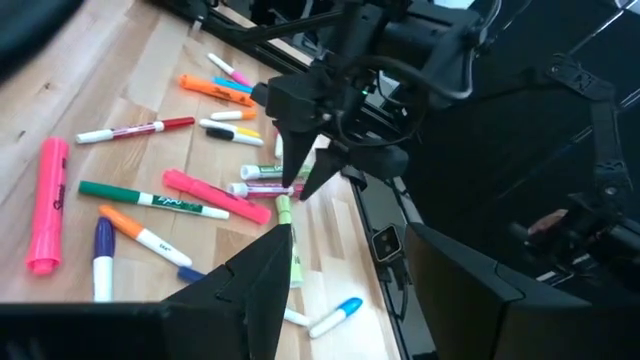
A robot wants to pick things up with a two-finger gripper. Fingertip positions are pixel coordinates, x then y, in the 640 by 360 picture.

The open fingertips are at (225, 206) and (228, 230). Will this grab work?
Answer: No

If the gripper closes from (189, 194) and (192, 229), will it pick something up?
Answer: No

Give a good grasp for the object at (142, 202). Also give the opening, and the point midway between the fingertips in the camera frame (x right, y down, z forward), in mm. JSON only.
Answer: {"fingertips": [[159, 218], [162, 193]], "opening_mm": 32, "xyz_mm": [-157, 22, 315]}

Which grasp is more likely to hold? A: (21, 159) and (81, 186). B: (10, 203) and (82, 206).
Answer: B

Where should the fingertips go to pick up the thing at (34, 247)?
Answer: [[15, 203], [79, 206]]

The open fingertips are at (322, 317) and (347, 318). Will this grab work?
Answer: No

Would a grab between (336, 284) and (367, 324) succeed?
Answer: Yes

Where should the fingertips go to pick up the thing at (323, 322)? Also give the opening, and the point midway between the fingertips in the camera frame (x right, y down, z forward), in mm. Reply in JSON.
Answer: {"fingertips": [[326, 303], [344, 332]], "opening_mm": 35, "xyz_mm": [15, 149, 356]}

